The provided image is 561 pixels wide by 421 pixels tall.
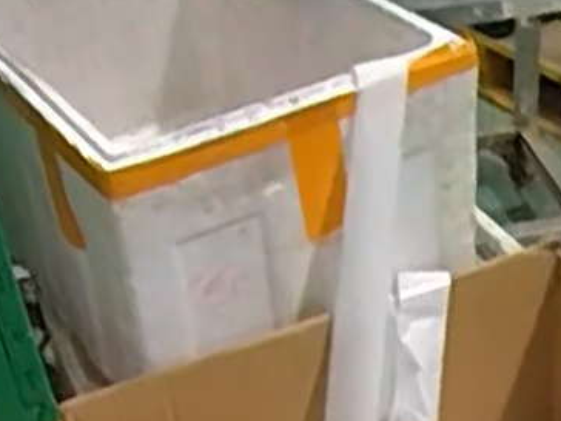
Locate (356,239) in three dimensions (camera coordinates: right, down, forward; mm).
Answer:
(80, 31, 1251)

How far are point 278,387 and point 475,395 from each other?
10.53 inches

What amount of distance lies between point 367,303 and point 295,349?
0.091m

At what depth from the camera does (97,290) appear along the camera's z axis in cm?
128.8

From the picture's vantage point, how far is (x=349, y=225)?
4.090 feet

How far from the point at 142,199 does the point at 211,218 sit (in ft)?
0.255

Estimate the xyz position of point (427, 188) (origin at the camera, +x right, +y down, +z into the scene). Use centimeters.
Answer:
(15.9, -2.3, 128.6)

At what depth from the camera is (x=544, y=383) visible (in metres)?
1.330

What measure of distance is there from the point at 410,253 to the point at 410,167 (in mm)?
97

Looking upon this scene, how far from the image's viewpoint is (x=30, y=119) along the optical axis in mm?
1349

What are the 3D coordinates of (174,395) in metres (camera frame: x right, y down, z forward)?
(-0.107, 0.187, 1.202)

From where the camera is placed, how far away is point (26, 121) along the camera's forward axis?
136.3 cm

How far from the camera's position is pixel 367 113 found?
3.981 ft

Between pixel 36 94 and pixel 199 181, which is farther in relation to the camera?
pixel 36 94

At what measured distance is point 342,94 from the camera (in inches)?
46.98

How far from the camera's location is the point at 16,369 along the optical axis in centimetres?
89.3

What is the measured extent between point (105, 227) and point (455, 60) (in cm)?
39.7

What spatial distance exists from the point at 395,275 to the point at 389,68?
224 mm

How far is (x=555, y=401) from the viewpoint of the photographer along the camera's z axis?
4.380 ft

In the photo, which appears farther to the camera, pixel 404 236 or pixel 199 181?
pixel 404 236
